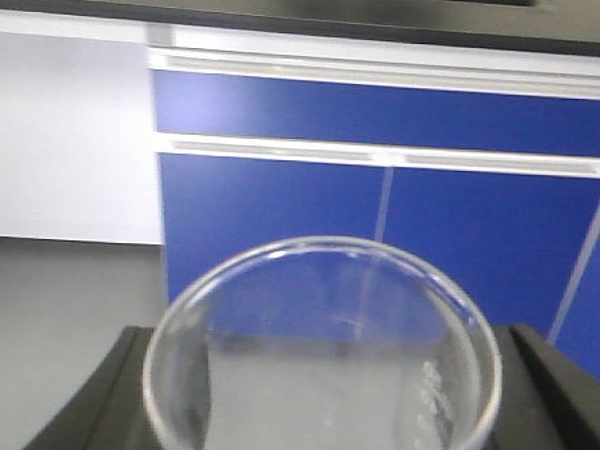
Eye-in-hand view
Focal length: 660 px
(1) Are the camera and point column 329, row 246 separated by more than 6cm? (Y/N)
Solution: Y.
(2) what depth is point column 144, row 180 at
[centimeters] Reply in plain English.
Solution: Relative to the camera, point column 144, row 180 sits at a depth of 152.0cm.
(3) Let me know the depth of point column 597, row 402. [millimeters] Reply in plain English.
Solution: Point column 597, row 402 sits 86mm from the camera.
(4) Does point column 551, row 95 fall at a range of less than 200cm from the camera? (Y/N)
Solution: Y.
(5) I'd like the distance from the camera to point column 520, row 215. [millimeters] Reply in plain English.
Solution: Point column 520, row 215 sits 1150mm from the camera.
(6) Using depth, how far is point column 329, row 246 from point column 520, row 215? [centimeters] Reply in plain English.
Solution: Point column 329, row 246 and point column 520, row 215 sit about 110.0cm from each other.
